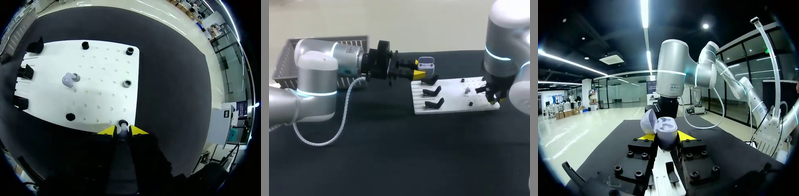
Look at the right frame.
Q: Is the open earbud case @ column 662, row 132 nearer to the point the photo was taken from than the surface at column 606, row 95? Return a boolean.
A: True
Q: Tell me how far it is between the surface at column 616, row 137 and the open earbud case @ column 662, row 132. Give it in metres.
A: Around 0.46 m, point to point.
Q: Between the surface at column 731, row 44 and the surface at column 639, row 94, what's the distance in metres?
A: It comes to 4.98 m.
Q: Determine whether the surface at column 639, row 94 is located at a distance greater than 10 m from the camera. Return a boolean.
A: False
Q: Which is farther out, the surface at column 730, row 130 or the surface at column 616, row 137?
A: Looks like the surface at column 730, row 130.
Q: At what distance from the camera does the surface at column 679, row 88 appear in metres?
A: Somewhere near 0.26 m.
Q: Range to the surface at column 630, row 72 in metres?
A: The depth is 4.55 m.
